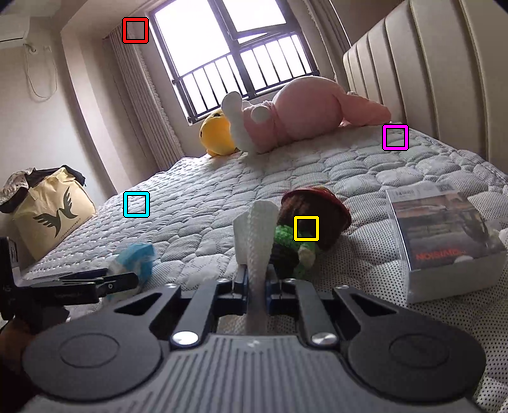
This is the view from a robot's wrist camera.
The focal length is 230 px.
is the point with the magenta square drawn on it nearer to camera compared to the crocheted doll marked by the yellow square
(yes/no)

no

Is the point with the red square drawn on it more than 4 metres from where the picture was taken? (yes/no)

no

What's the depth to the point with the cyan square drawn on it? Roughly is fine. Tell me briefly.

0.9 metres or so.

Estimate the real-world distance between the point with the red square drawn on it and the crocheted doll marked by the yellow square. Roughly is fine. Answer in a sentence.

I get 2.9 metres.

